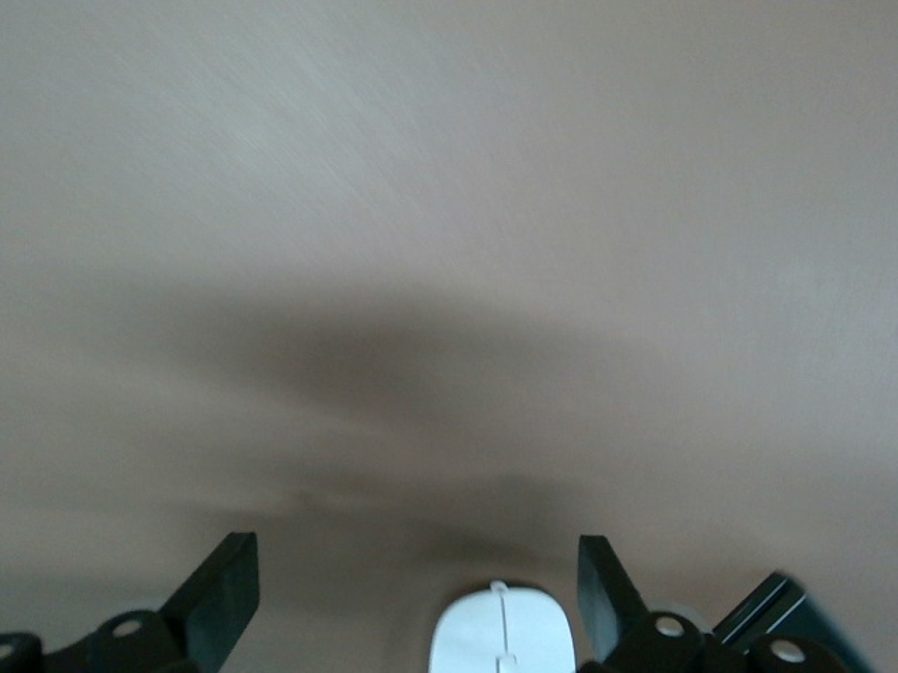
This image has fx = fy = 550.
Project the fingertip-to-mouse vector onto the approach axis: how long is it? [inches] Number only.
1.7
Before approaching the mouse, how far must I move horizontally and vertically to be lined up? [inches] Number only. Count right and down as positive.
(+1.1, +2.2)
